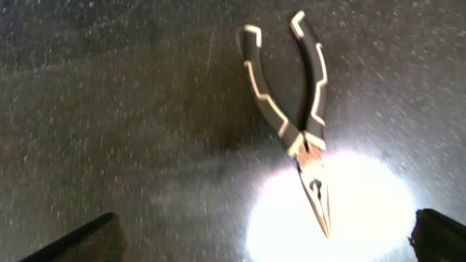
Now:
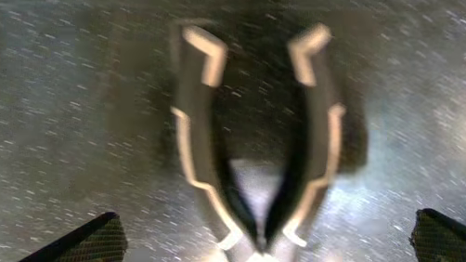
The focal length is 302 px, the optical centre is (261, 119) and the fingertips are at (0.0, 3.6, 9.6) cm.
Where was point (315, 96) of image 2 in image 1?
[306, 41]
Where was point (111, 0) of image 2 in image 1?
[208, 27]
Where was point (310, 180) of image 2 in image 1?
[316, 82]
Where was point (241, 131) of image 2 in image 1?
[277, 75]
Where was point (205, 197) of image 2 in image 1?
[266, 102]
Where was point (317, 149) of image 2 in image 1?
[315, 66]
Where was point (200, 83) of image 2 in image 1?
[255, 46]
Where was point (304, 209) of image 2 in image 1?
[318, 98]
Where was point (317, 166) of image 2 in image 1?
[318, 75]
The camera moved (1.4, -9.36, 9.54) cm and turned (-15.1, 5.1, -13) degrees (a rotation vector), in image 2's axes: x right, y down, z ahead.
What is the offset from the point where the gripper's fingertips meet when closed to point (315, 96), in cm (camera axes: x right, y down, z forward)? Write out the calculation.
In image 1: (306, 41)
Lens distortion: small
Without the rotation = (306, 41) rotated by (15.1, -5.1, 13) degrees = (310, -39)
Disparity in y = -39 − 96 = -135 px
Pixels from centre = -39 − 119 = -158 px
Depth = (focal length × move down − pixels from centre × move ahead) / disparity = (302 × (-9.36) − (-158) × 9.54) / (-135) = (-2826.72 − (-1507.32)) / (-135) = -1319.4 / (-135) = 9.8 cm
Right of the camera = (x − centre x) × depth / focal length = (315 − 261) × 9.8 / 302 = 1.8 cm
Down from the camera = (y − centre y) × depth / focal length = (96 − 119) × 9.8 / 302 = -0.7 cm
From the fingertips = (right, down, depth) − fingertips = (1.8, -0.7, 9.8) − (0.0, 3.6, 9.6) = (1.8, -4.3, 0.2) cm
Would closing now pinch that exact spot? no
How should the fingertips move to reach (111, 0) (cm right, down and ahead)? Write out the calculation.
In image 1: (208, 27)
Lens distortion: small
Without the rotation = (208, 27) rotated by (15.1, -5.1, 13) degrees = (206, -87)
Disparity in x = 206 − 111 = 95 px
Pixels from centre = 206 − 261 = -55 px
Depth = (focal length × move right − pixels from centre × move ahead) / disparity = (302 × 1.4 − (-55) × 9.54) / 95 = (422.8 − (-524.7)) / 95 = 947.5 / 95 = 10.0 cm
Right of the camera = (x − centre x) × depth / focal length = (111 − 261) × 10.0 / 302 = -5.0 cm
Down from the camera = (y − centre y) × depth / focal length = (0 − 119) × 10.0 / 302 = -3.9 cm
From the fingertips = (right, down, depth) − fingertips = (-5.0, -3.9, 10.0) − (0.0, 3.6, 9.6) = (-5.0, -7.5, 0.4) cm
Would closing now pinch that exact spot? no
